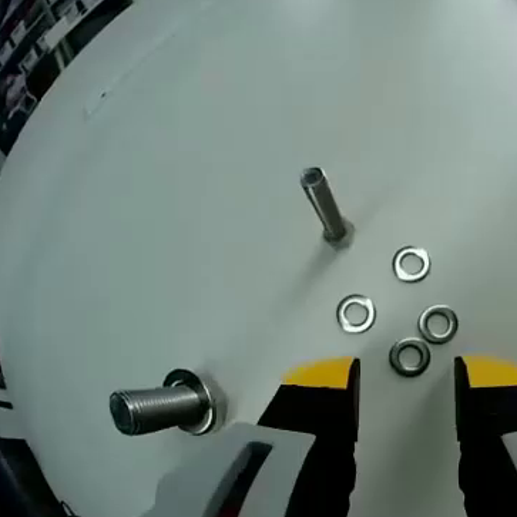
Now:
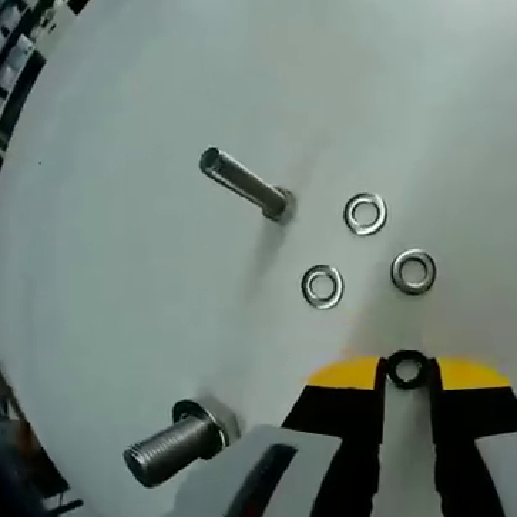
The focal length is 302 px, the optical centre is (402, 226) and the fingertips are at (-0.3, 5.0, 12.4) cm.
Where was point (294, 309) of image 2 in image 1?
[323, 326]
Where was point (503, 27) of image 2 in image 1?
out of view
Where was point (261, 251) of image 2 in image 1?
[311, 267]
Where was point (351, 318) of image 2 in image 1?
[373, 346]
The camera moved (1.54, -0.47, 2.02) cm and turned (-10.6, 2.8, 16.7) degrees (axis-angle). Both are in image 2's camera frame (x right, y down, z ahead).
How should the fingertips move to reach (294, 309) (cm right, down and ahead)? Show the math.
Same point in image 1: (323, 326)
Lens distortion: too large to triangulate
Estimated depth ≈ 13.0 cm
Right of the camera ≈ -5.0 cm
Down from the camera ≈ 3.9 cm
Offset = (right, down, depth) - fingertips = (-5.0, 3.9, 13.0) - (-0.3, 5.0, 12.4) = (-4.7, -1.1, 0.6) cm
Would closing now pinch that exact spot? maybe
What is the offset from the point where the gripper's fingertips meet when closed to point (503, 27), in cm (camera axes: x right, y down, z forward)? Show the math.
Same point in image 1: out of view, so can't triangulate
Estimated depth ≈ 16.2 cm
Right of the camera ≈ 6.8 cm
Down from the camera ≈ -13.3 cm
Offset = (right, down, depth) - fingertips = (6.8, -13.3, 16.2) - (-0.3, 5.0, 12.4) = (7.1, -18.3, 3.8) cm
Would closing now pinch that exact spot? no
